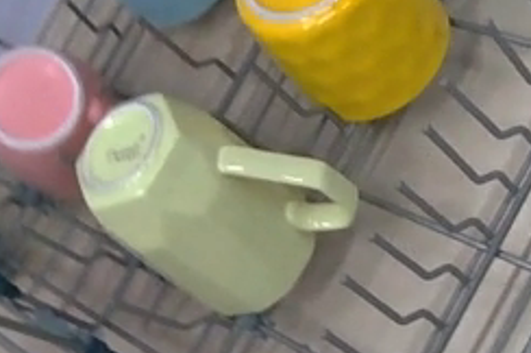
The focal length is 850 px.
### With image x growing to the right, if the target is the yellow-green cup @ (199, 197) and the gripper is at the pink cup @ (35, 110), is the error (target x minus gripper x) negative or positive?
positive

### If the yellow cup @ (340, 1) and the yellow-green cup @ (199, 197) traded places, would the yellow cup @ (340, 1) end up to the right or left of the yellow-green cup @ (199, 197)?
left

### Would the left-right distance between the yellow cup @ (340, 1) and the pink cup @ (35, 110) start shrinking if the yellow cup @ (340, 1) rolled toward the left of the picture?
yes

